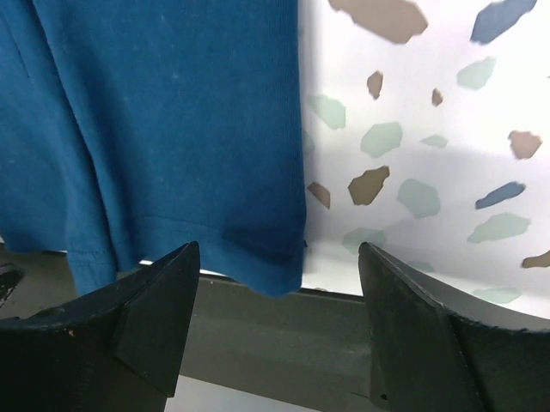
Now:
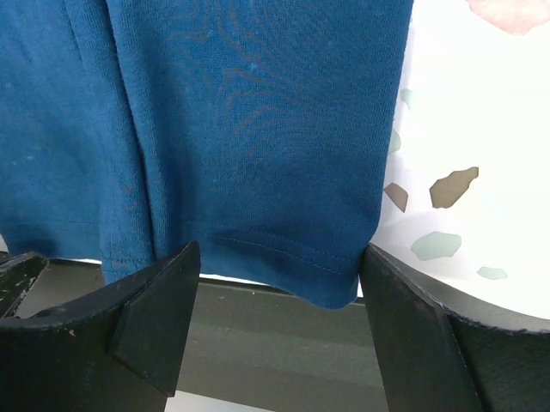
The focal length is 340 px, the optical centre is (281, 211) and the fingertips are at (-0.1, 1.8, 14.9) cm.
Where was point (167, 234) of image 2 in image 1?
[121, 229]
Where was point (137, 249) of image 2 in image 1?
[95, 242]
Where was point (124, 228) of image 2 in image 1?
[81, 223]
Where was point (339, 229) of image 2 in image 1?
[273, 223]
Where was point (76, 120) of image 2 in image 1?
[40, 128]
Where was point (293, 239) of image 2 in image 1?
[235, 232]
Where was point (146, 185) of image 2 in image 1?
[97, 185]
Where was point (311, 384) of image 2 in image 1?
[275, 368]
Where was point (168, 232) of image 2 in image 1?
[122, 226]
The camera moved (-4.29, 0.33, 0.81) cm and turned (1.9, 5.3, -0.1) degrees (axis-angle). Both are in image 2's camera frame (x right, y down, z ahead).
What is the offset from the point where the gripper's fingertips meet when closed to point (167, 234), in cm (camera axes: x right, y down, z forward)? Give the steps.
In image 1: (121, 229)
Lens distortion: small
With the camera's turn undone = (121, 229) rotated by (-1.9, -5.3, 0.1) degrees = (80, 241)
Disparity in x = 80 - 167 = -87 px
Pixels from centre = 80 - 281 = -201 px
Depth = (focal length × move right - pixels from centre × move ahead) / disparity = (340 × (-4.29) - (-201) × 0.81) / (-87) = (-1458.6 - (-162.81)) / (-87) = -1295.79 / (-87) = 14.9 cm
Right of the camera = (x - centre x) × depth / focal length = (167 - 281) × 14.9 / 340 = -5.0 cm
Down from the camera = (y - centre y) × depth / focal length = (234 - 211) × 14.9 / 340 = 1.0 cm
Offset = (right, down, depth) - fingertips = (-5.0, 1.0, 14.9) - (-0.1, 1.8, 14.9) = (-4.9, -0.8, 0.0) cm
Would closing now pinch that exact spot? maybe
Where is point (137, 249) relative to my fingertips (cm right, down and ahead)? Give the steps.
In image 1: (95, 242)
Lens distortion: small
With the camera's turn undone = (95, 242) rotated by (-1.9, -5.3, 0.1) degrees = (51, 255)
Disparity in x = 51 - 137 = -86 px
Pixels from centre = 51 - 281 = -230 px
Depth = (focal length × move right - pixels from centre × move ahead) / disparity = (340 × (-4.29) - (-230) × 0.81) / (-86) = (-1458.6 - (-186.3)) / (-86) = -1272.3 / (-86) = 14.8 cm
Right of the camera = (x - centre x) × depth / focal length = (137 - 281) × 14.8 / 340 = -6.3 cm
Down from the camera = (y - centre y) × depth / focal length = (249 - 211) × 14.8 / 340 = 1.7 cm
Offset = (right, down, depth) - fingertips = (-6.3, 1.7, 14.8) - (-0.1, 1.8, 14.9) = (-6.2, -0.1, -0.1) cm
Would closing now pinch that exact spot? no
